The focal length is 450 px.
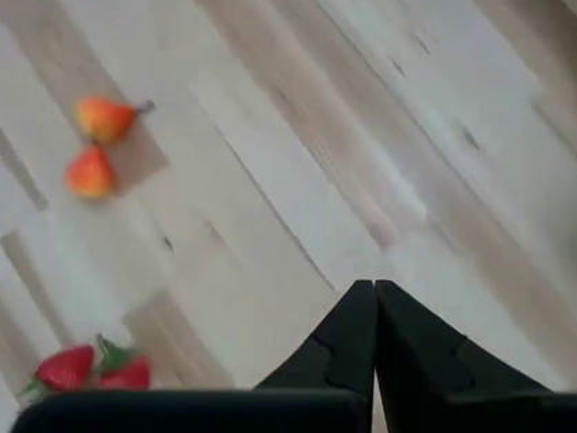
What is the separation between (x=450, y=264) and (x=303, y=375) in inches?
10.71

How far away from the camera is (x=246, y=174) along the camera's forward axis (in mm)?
336

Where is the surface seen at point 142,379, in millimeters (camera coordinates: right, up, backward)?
(-95, -107, -305)

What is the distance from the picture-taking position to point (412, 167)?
32.4 cm

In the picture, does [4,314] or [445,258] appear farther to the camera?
[4,314]

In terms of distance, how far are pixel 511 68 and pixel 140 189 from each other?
0.292 m

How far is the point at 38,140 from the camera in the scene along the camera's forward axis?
35.8 centimetres

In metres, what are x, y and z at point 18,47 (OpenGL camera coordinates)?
(-0.209, 0.132, -0.374)

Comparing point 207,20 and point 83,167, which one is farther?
point 207,20

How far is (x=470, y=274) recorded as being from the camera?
30.6 cm

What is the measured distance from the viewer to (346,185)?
0.327 m

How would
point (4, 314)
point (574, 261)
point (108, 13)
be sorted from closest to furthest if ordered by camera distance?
1. point (574, 261)
2. point (4, 314)
3. point (108, 13)

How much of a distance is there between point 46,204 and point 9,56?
126mm

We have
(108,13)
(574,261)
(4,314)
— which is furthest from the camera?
(108,13)

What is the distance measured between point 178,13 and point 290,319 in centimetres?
25.3

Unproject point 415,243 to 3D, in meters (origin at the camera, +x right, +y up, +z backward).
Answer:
(0.091, -0.019, -0.314)

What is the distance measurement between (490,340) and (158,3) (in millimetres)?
357

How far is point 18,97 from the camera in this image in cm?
36.6

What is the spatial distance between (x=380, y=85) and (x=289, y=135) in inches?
3.12

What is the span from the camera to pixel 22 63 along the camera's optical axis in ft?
1.217

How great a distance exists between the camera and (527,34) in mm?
331

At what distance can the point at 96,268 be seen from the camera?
13.21 inches

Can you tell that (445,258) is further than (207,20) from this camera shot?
No
